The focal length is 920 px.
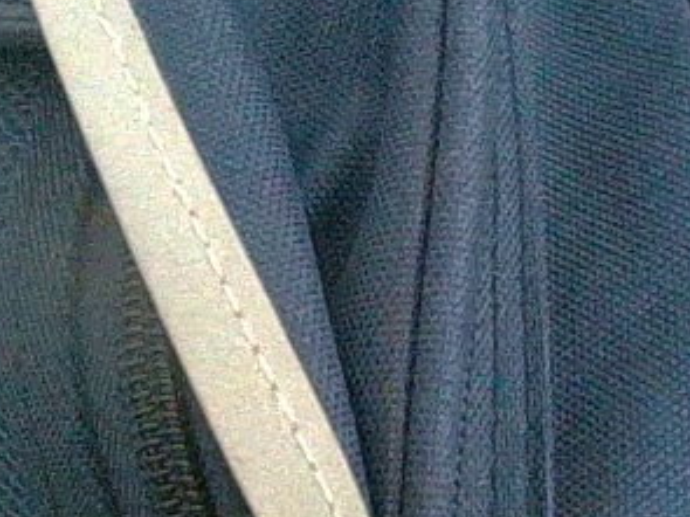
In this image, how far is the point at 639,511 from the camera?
0.10m

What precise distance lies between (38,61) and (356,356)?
61 mm

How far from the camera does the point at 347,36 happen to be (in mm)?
117

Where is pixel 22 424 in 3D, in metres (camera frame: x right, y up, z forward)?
(-0.038, -0.020, 0.111)

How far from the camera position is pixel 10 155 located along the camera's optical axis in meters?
0.12

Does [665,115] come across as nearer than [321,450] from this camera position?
No

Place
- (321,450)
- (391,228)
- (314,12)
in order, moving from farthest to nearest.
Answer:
(314,12), (391,228), (321,450)

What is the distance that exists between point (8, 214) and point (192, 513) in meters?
0.04

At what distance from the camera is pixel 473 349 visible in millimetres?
98

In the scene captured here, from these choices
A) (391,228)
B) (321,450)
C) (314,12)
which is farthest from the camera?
(314,12)

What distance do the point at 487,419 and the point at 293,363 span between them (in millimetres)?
28

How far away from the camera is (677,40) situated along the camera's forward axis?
0.419 ft

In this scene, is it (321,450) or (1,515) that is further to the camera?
(1,515)

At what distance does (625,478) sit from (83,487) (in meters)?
0.06

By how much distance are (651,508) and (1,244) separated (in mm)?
85

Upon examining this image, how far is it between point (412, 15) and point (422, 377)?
0.04 meters

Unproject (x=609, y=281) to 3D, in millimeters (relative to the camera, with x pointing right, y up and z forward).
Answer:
(34, -3, 117)

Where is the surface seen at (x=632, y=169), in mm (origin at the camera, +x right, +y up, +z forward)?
(38, 12, 122)

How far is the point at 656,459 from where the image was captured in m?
0.11

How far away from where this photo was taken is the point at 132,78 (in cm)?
8.5

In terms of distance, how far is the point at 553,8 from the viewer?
0.422 feet

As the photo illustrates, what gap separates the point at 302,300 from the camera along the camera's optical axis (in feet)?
0.29

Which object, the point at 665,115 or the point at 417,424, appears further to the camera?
the point at 665,115
